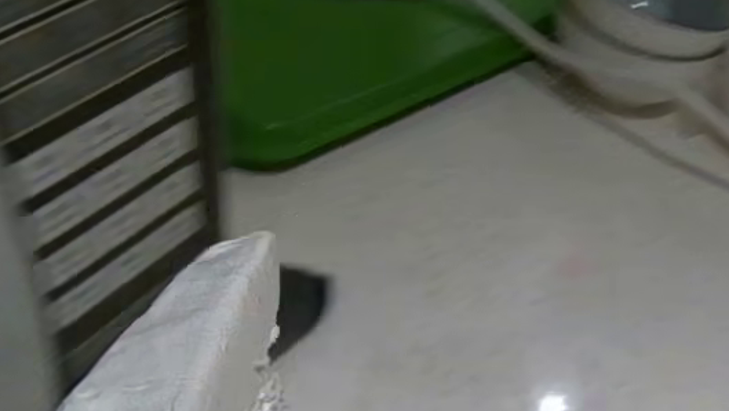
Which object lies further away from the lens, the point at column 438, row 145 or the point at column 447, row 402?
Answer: the point at column 438, row 145
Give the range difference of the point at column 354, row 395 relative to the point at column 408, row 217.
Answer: -3.4 in
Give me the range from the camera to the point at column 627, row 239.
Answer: 19.0 in
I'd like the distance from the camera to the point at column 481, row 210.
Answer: 19.2 in
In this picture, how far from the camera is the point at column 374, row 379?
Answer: 15.8 in
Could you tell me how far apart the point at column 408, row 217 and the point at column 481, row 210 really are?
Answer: 1.6 in
